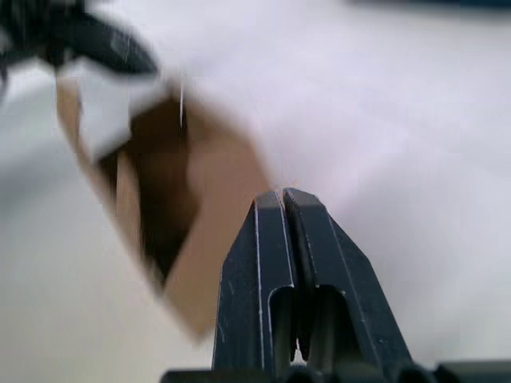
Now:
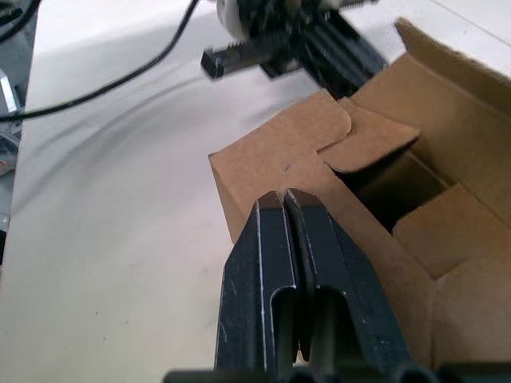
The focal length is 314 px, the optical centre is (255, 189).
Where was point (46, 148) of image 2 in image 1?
out of view
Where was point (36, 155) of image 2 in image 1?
out of view
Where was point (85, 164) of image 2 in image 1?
out of view
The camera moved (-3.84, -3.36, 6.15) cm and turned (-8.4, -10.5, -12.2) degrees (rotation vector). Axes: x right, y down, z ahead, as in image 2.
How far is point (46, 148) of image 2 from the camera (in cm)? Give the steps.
Match in image 1: out of view, so can't triangulate
Depth ≈ 23.0 cm
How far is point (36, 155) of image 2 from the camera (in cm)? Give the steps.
Match in image 1: out of view, so can't triangulate
Depth ≈ 22.8 cm
